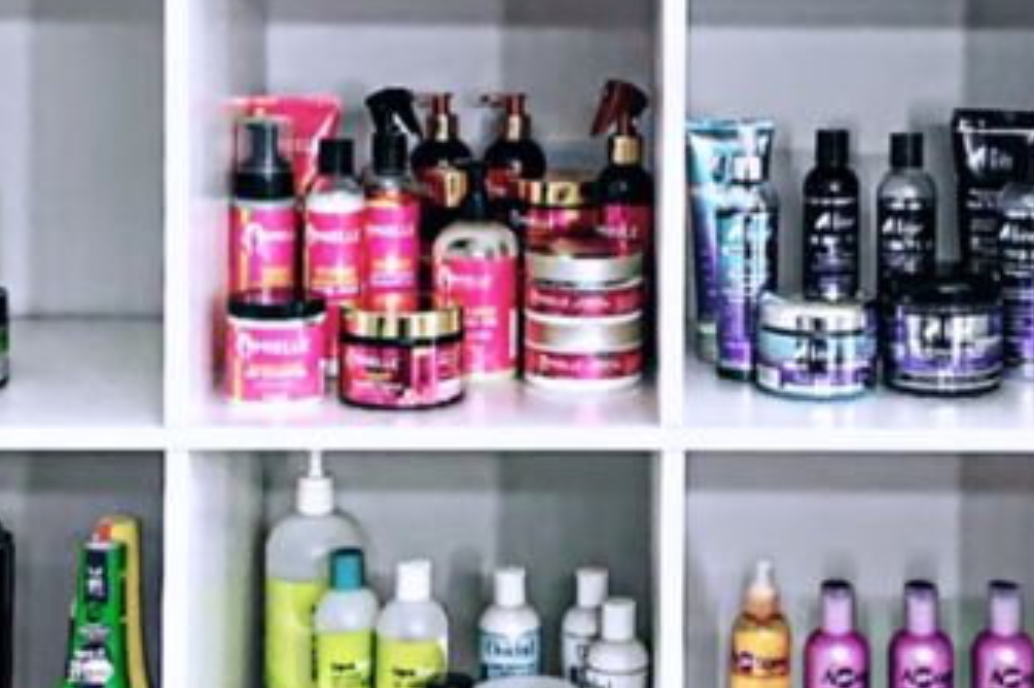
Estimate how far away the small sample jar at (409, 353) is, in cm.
189.6
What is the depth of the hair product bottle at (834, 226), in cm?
198.9
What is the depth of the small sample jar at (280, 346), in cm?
189.5
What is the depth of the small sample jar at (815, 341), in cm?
193.4
